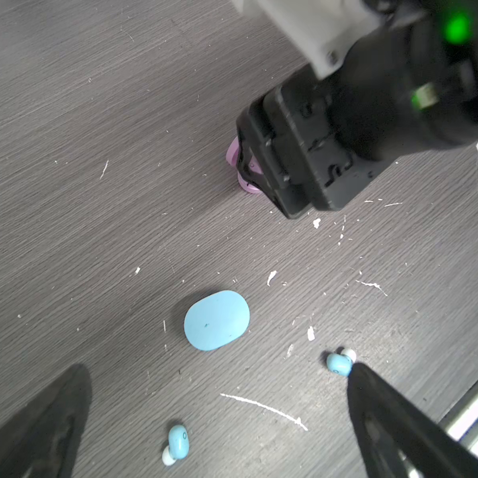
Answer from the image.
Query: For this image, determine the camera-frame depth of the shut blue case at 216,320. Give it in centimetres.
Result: Approx. 22.8 cm
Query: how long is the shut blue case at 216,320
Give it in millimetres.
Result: Approx. 58 mm
